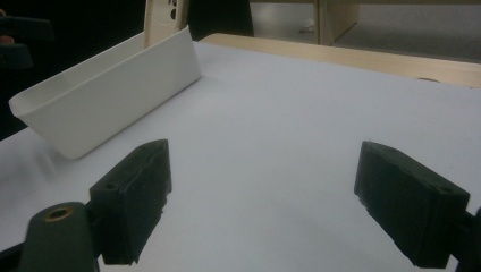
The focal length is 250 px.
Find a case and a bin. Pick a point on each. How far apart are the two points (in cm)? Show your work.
Case: pixel (165, 17), depth ≈ 42.9 cm
Bin: pixel (114, 96), depth ≈ 36.0 cm
Gap in the image plane ≈ 15.9 cm
Depth gap = 42.9 - 36.0 = 6.9 cm
Straight-line distance = sqrt(gap in the image plane^2 + depth gap^2) = sqrt(15.9^2 + 6.9^2) = 17.3 cm
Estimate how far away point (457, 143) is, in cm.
24.1
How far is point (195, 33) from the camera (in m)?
1.255
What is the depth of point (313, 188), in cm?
24.1
